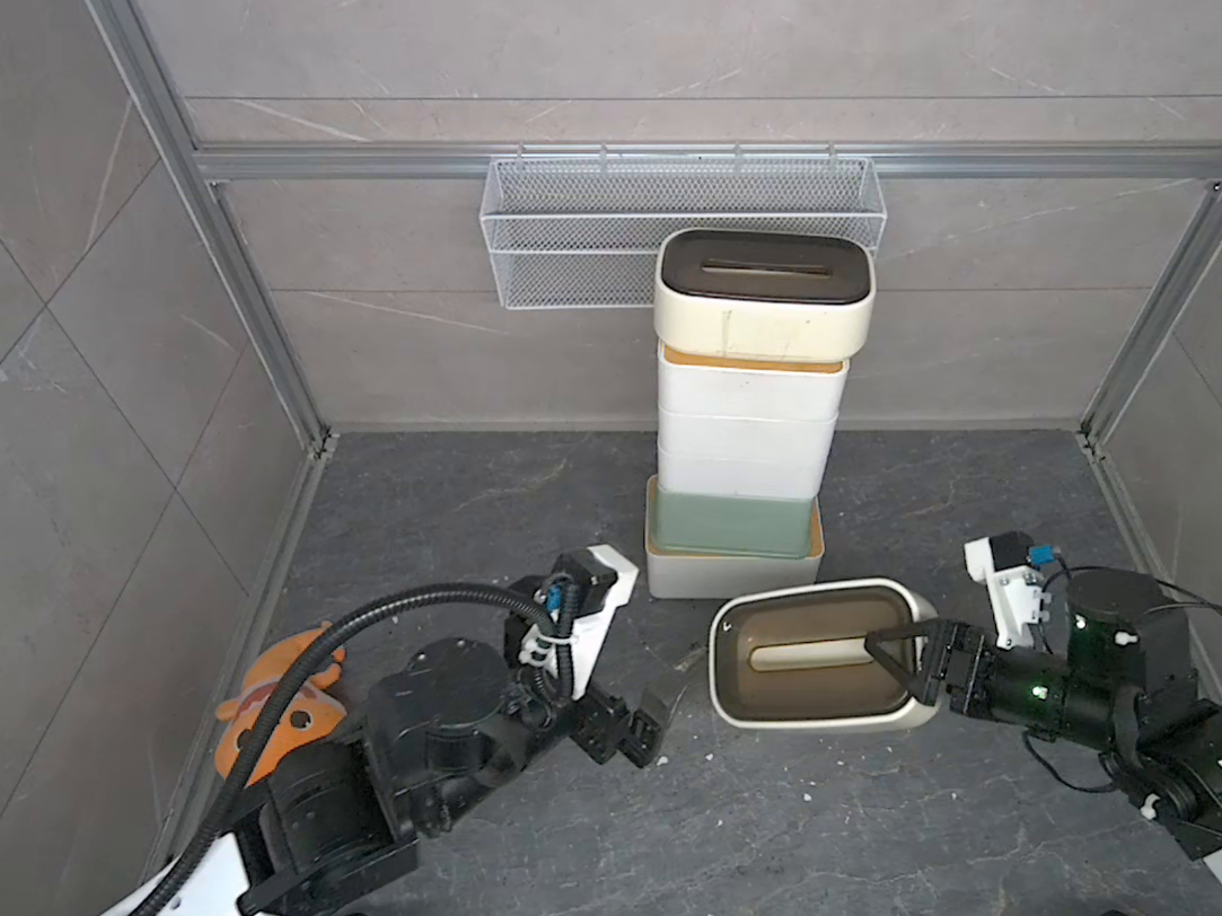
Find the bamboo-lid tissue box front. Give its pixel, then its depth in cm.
(735, 454), 86.5 cm
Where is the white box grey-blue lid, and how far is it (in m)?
(735, 454), 0.865 m
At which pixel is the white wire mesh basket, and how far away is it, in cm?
(548, 241), 90.4 cm
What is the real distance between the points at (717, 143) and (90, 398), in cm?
69.9
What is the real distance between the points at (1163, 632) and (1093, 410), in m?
0.85
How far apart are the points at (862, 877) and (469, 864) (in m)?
0.40
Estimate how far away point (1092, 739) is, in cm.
56.2
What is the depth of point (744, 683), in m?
0.78
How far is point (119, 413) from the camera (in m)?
0.84
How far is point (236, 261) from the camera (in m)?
1.01
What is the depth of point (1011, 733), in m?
0.93
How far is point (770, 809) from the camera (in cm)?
87.6
